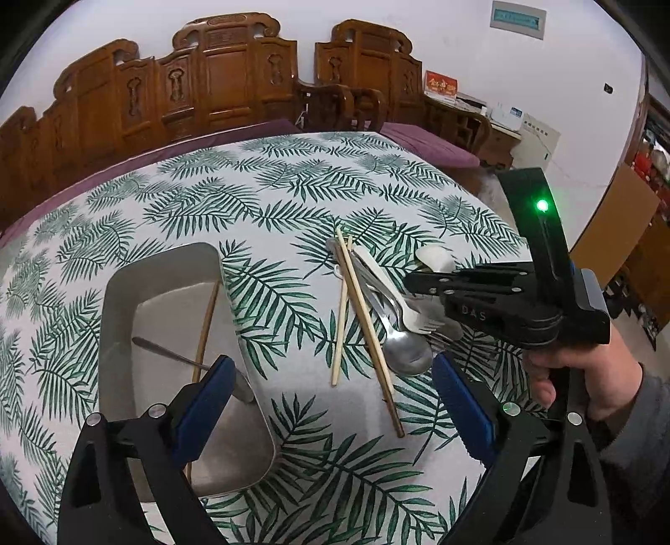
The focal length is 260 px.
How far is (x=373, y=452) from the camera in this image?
16.6cm

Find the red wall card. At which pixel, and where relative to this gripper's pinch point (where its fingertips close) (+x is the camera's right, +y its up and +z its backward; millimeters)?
(440, 86), offset (701, 1346, -1094)

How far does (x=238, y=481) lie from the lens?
138 mm

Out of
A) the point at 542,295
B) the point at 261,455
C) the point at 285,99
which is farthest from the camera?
the point at 285,99

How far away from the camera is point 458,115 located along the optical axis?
106.1 centimetres

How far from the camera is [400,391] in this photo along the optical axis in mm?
200

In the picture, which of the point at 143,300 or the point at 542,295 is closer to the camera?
the point at 542,295

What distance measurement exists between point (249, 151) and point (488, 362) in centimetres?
59.2

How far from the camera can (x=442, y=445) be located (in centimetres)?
16.9

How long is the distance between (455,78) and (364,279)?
1877mm

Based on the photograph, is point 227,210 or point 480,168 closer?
point 227,210

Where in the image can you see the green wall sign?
[518,18]

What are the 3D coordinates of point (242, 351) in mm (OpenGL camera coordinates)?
(-78, -56, -204)

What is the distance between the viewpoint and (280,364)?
209 millimetres

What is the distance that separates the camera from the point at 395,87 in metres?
1.16

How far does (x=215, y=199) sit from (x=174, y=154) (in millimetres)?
726

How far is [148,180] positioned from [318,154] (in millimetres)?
384

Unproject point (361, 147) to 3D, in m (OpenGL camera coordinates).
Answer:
(0.066, 0.342, -0.574)

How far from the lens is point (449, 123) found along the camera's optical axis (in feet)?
3.75
